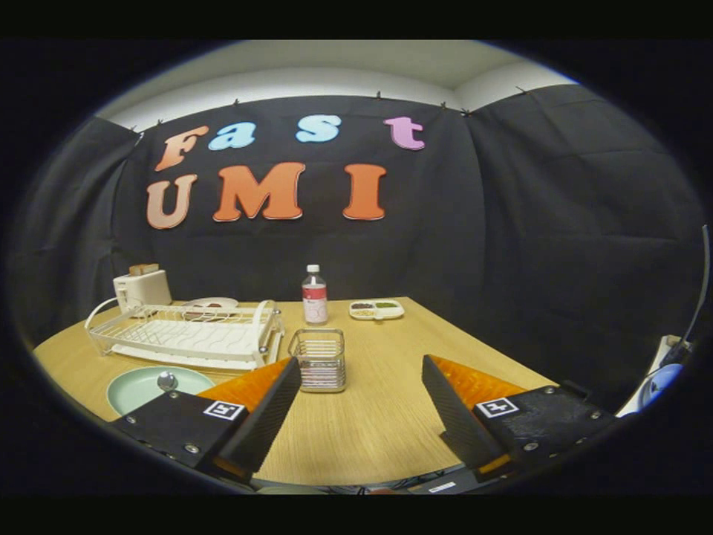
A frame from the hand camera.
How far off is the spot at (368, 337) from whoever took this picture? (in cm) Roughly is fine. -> Roughly 51 cm from the viewpoint.
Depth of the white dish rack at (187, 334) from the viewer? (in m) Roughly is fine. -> Maybe 0.44 m.
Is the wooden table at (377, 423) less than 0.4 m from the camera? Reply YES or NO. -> YES
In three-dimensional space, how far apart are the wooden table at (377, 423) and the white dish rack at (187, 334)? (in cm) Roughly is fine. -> It's about 47 cm.
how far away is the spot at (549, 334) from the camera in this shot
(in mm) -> Somewhere near 601 mm.
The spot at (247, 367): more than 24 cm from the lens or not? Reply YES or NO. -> YES
